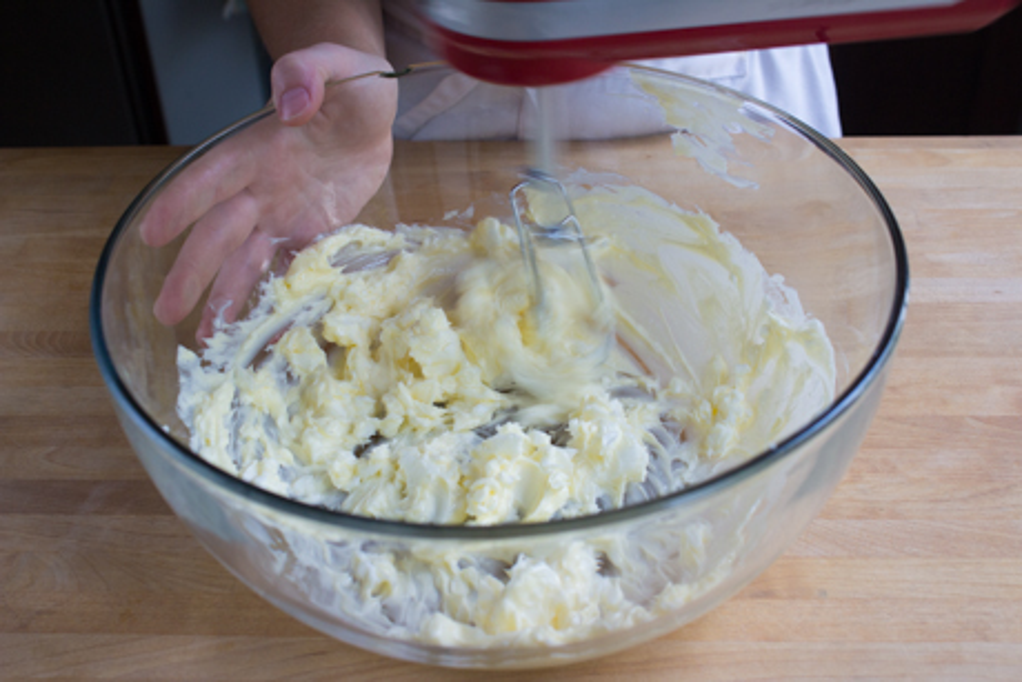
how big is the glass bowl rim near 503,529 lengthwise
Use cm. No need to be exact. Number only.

24

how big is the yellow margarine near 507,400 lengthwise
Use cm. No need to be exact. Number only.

27

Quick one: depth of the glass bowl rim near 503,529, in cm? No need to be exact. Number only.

36

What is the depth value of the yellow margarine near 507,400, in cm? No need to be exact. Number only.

53

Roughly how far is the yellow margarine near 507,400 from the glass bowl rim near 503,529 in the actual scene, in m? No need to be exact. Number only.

0.17

